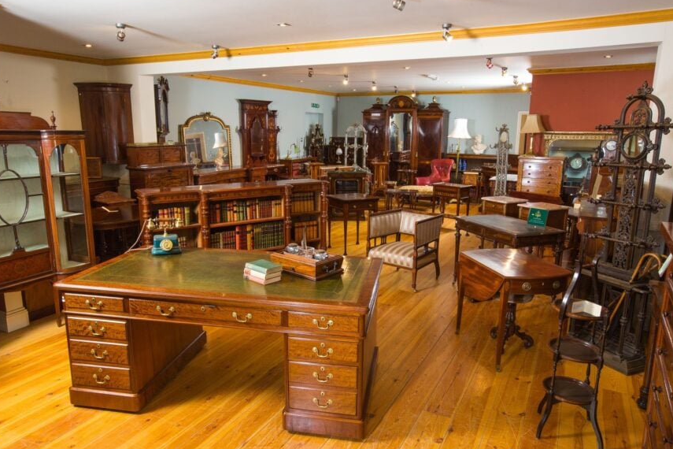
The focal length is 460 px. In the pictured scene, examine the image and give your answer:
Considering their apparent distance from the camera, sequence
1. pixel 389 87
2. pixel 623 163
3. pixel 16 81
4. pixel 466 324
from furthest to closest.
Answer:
pixel 389 87
pixel 16 81
pixel 466 324
pixel 623 163

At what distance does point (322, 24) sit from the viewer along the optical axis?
4.67m

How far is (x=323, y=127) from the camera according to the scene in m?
13.3

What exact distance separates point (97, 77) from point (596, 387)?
721 centimetres

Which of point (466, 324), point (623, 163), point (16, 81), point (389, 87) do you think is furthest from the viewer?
point (389, 87)

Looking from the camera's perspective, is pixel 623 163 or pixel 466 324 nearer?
pixel 623 163

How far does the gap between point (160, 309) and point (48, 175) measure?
2280 millimetres

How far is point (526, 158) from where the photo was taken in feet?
27.9

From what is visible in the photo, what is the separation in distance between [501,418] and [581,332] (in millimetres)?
1574

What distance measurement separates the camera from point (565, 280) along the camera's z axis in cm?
345

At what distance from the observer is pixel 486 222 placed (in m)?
4.93

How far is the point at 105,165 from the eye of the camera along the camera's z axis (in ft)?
22.2

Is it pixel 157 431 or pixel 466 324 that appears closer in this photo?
pixel 157 431

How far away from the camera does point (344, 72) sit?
836 cm

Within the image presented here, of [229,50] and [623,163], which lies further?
[229,50]

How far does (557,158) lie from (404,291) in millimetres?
4609

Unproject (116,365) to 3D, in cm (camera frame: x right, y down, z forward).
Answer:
(-138, 88, 289)

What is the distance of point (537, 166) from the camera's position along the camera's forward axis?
27.6 feet

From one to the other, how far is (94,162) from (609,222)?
6017mm

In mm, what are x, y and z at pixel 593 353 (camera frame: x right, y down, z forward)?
(1524, 762, 2766)

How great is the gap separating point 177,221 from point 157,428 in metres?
2.48

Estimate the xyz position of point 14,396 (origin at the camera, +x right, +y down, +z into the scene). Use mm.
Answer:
(-2227, 1189, 3184)

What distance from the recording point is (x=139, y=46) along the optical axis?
5.86 metres
